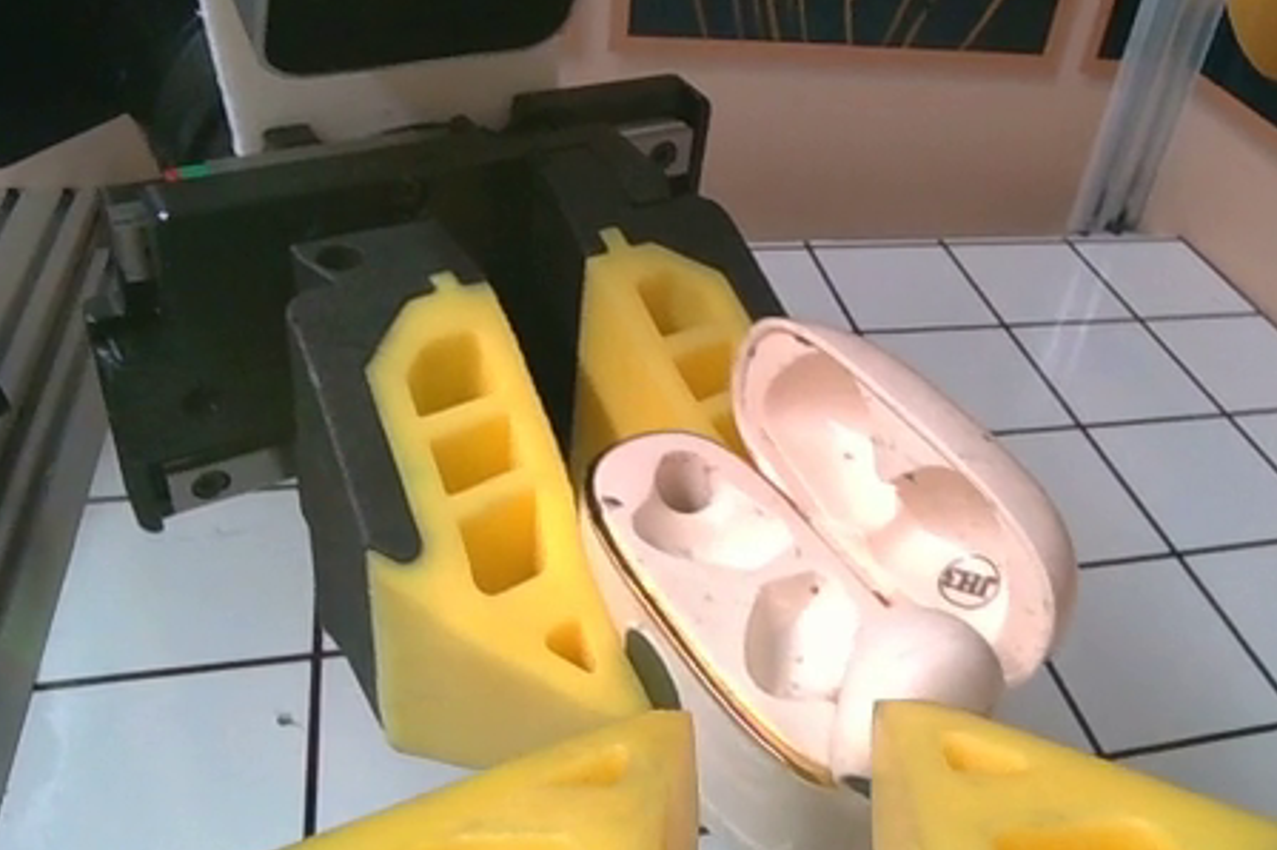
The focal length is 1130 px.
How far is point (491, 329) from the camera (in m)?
0.14
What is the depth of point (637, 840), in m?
0.07
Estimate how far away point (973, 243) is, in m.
0.80
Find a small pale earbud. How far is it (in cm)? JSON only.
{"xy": [913, 651], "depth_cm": 10.4}
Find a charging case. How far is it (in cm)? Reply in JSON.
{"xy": [742, 566], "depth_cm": 12.6}
